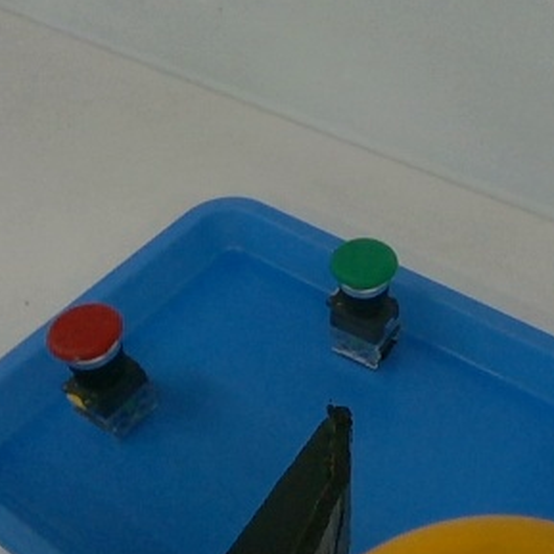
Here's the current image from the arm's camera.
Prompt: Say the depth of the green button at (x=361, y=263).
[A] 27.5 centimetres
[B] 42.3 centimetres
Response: B

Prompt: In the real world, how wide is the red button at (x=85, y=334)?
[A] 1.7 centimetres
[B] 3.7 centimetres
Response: B

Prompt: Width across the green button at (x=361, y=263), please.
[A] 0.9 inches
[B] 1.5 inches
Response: B

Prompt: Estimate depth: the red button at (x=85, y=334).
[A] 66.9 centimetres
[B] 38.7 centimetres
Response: B

